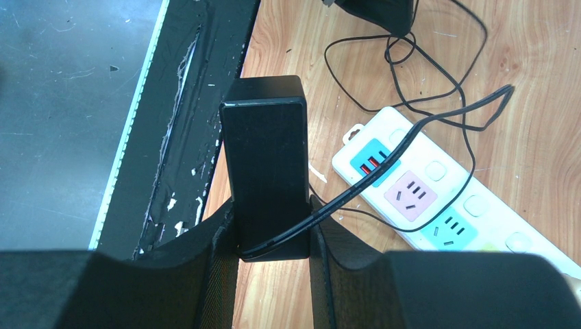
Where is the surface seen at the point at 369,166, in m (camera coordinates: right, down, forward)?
(0.074, 0.003, 0.268)

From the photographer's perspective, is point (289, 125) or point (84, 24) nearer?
point (289, 125)

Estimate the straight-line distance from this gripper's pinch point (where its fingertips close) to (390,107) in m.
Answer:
0.177

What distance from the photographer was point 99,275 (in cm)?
4.0

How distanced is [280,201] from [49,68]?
463mm

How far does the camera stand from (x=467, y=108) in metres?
0.288

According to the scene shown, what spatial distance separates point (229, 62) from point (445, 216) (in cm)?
28.1

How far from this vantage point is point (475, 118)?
28.5 cm

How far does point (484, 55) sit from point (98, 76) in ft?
1.499

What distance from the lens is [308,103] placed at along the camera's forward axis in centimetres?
32.3

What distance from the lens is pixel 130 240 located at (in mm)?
336

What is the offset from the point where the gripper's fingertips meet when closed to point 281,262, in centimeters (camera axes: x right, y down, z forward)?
(-0.1, 8.3, 15.2)

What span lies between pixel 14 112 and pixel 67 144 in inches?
4.29

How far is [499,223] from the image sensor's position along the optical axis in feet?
0.788

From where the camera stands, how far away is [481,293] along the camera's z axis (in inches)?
1.23

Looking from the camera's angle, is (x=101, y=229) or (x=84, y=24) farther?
(x=84, y=24)

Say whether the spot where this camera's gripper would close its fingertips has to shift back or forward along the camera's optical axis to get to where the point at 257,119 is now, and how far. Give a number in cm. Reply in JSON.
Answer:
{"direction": "back", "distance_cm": 5.0}

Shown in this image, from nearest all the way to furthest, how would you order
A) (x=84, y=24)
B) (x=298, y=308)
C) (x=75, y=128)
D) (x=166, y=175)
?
1. (x=298, y=308)
2. (x=166, y=175)
3. (x=75, y=128)
4. (x=84, y=24)

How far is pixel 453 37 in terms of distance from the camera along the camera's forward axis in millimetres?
302

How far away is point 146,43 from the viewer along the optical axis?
377 millimetres

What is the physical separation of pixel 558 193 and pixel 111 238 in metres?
0.459

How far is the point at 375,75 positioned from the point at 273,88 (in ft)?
0.775

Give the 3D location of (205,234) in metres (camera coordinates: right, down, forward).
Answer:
(-0.026, 0.023, 0.093)

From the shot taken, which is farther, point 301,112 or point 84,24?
point 84,24

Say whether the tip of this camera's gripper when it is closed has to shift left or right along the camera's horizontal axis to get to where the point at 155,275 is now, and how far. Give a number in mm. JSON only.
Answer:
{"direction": "left", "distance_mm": 16}

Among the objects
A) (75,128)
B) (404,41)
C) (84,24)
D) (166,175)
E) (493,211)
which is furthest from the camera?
(84,24)

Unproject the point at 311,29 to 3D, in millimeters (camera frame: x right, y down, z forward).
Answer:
(27, -153, 336)
